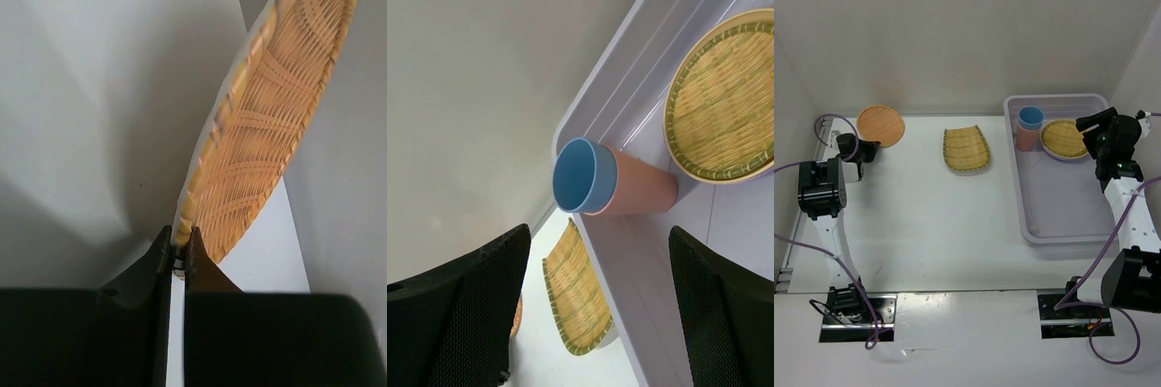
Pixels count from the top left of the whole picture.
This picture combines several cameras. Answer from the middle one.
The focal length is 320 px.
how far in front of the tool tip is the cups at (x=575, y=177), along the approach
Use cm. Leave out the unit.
19.0

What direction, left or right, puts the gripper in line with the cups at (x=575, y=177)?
left

